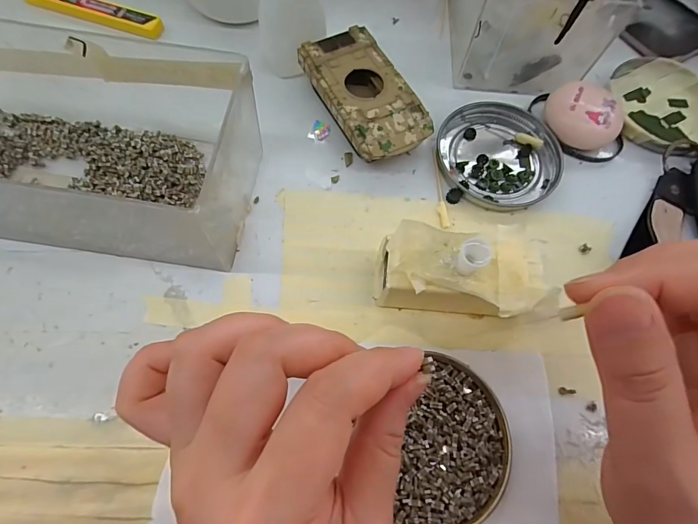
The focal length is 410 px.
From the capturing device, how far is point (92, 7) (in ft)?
0.967

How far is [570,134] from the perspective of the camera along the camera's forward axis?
0.265 meters

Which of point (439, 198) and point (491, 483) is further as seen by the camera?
point (439, 198)

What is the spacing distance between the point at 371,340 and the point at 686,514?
0.451ft

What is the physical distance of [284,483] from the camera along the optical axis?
0.359ft

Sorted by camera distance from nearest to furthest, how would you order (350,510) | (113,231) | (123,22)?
(350,510) → (113,231) → (123,22)

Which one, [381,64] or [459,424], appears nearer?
[459,424]

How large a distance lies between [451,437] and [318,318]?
89 mm

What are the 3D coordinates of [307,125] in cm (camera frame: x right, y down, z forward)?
(-2.8, -9.1, 27.7)

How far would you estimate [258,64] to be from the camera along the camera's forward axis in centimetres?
29.6

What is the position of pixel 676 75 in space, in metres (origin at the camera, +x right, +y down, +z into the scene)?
(0.243, -0.138, 0.307)

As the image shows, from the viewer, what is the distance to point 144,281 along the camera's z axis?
0.742 ft

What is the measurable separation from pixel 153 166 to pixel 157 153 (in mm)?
11

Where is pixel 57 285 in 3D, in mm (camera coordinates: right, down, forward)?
(-158, 13, 224)

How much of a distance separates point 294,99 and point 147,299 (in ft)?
0.534

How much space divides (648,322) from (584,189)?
7.24 inches

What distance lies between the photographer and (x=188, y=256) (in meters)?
0.223

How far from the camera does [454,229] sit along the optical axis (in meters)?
0.250

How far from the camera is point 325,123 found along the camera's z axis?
0.277 metres

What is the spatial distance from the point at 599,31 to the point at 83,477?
0.389 metres

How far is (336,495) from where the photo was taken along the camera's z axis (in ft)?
0.457

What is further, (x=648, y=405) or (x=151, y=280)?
(x=151, y=280)

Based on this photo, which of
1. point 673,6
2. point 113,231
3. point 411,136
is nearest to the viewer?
point 113,231
